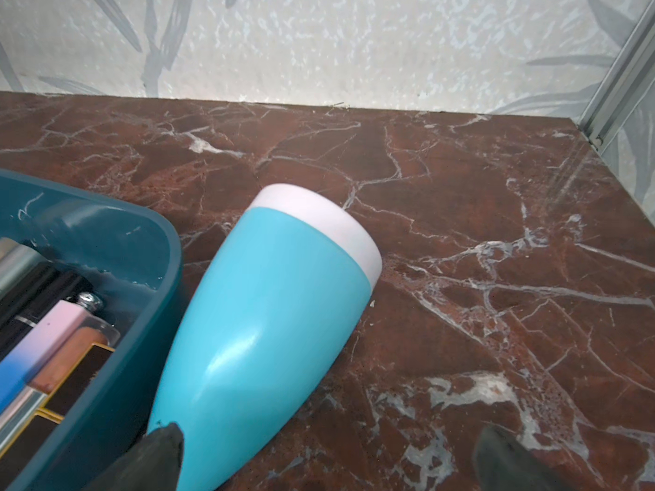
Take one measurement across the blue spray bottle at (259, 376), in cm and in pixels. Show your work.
Real size ≈ 6.6 cm
Edge pixels: (179, 328), (303, 403)
Size in pixels = √((303 − 179)² + (403 − 328)²) = 145 px
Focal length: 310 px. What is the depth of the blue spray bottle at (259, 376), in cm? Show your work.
Depth = focal length × real size ÷ size in pixels = 310 × 6.6 ÷ 145 = 14.1 cm
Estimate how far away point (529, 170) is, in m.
0.327
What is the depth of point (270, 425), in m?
0.139
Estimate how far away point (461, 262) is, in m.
0.250
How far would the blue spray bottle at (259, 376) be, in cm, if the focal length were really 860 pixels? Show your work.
Depth = focal length × real size ÷ size in pixels = 860 × 6.6 ÷ 145 = 39.1 cm
